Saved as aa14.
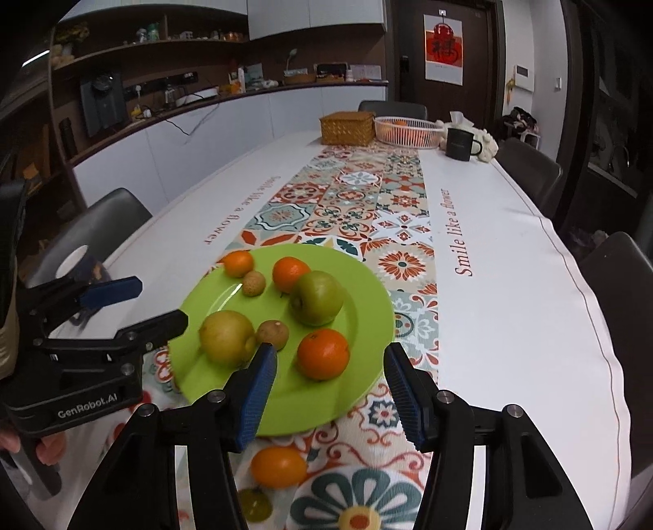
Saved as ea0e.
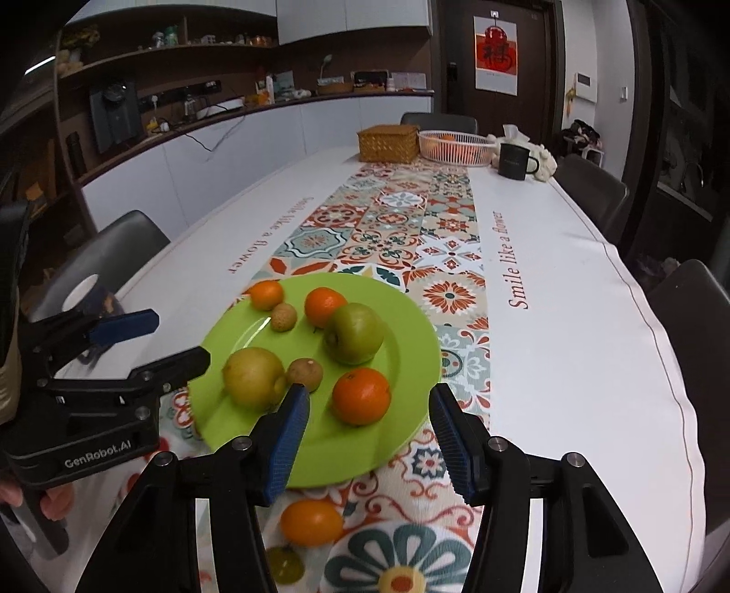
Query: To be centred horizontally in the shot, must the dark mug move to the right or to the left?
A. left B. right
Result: A.
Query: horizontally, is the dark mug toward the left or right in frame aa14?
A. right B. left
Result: A.
